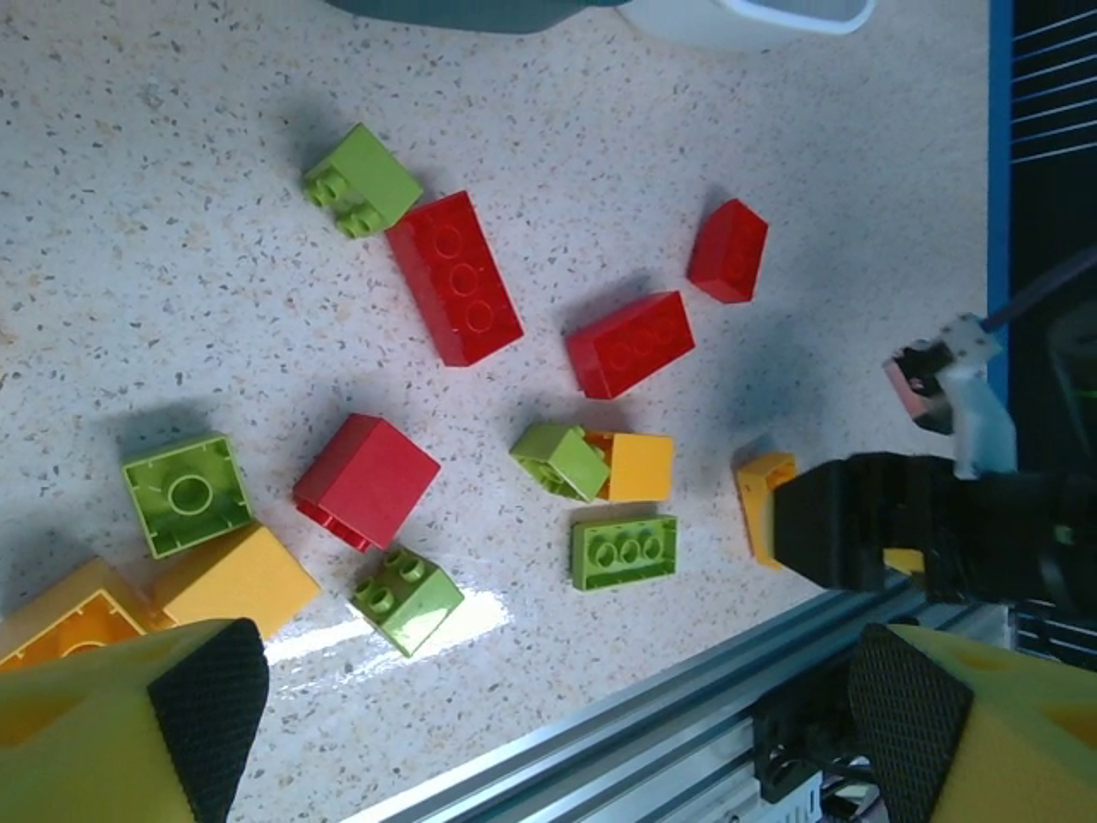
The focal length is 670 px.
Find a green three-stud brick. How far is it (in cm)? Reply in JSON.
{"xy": [624, 552], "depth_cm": 34.8}
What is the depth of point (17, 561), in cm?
20.6
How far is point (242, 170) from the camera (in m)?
0.24
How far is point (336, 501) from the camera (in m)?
0.23
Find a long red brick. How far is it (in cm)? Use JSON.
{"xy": [453, 275], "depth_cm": 26.5}
